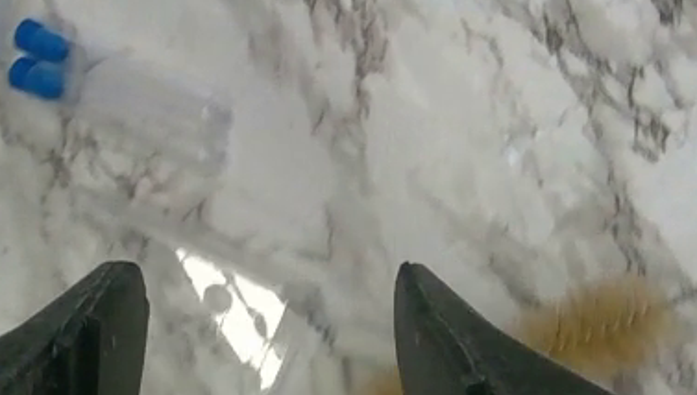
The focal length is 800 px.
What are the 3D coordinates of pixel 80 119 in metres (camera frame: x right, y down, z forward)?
(-0.096, -0.028, 0.281)

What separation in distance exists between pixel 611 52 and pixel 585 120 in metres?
0.022

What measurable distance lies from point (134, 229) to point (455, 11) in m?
0.130

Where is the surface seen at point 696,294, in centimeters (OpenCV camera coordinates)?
(10.0, 2.8, 24.0)

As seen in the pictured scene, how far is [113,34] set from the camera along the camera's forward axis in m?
0.281

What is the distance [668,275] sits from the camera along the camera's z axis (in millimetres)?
241

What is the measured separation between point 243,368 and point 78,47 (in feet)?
0.423

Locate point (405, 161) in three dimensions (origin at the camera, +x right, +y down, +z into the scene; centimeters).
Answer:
(1.8, -1.2, 25.8)

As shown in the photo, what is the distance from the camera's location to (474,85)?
25.6cm

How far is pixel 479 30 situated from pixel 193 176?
0.106 m

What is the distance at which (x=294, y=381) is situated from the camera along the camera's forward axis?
259 millimetres

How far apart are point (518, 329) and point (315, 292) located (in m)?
0.064

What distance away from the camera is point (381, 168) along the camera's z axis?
259 mm

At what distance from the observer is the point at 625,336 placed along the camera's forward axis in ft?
0.727

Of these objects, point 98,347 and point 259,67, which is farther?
point 259,67

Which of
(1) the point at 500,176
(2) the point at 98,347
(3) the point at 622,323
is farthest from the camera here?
(1) the point at 500,176

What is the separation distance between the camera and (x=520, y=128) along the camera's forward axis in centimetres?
25.2

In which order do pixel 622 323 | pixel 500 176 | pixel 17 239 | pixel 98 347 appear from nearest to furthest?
1. pixel 98 347
2. pixel 622 323
3. pixel 500 176
4. pixel 17 239

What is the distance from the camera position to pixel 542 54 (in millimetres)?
253

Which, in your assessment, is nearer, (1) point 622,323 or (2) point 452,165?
(1) point 622,323

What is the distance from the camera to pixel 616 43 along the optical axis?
0.249m

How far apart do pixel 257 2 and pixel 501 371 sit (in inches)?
8.08

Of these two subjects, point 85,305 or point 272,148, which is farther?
point 272,148
